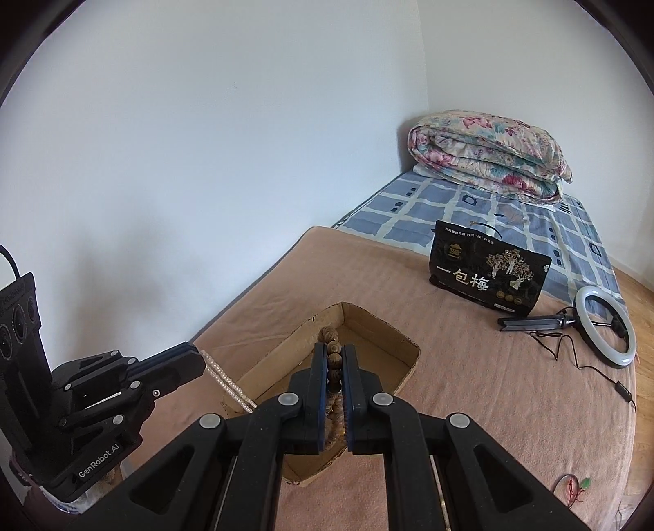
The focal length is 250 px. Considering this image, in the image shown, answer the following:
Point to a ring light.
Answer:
(605, 331)

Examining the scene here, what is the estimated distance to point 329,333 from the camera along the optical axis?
130 mm

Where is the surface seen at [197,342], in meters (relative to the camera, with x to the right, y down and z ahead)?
(-0.274, 0.123, 0.462)

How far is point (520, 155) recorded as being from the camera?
670 mm

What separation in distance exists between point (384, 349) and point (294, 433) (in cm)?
36.0

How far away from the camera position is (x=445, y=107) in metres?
1.07

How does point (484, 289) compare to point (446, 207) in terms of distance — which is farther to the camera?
point (446, 207)

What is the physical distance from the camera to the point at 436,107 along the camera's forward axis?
3.637 ft

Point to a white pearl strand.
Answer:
[227,382]

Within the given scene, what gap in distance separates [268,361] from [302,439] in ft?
1.04

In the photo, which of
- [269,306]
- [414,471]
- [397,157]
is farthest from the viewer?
[397,157]

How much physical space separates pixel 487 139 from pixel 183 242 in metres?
1.06

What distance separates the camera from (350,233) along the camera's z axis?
0.71 m

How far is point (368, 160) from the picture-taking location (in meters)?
0.83

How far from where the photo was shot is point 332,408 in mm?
122

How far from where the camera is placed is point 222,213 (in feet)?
1.50

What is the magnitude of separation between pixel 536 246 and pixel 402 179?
25.02 inches

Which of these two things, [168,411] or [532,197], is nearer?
[168,411]

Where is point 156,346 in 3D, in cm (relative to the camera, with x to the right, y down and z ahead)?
(-35.1, 12.9, 41.4)

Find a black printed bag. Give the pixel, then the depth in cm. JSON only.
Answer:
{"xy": [489, 278], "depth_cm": 40.6}
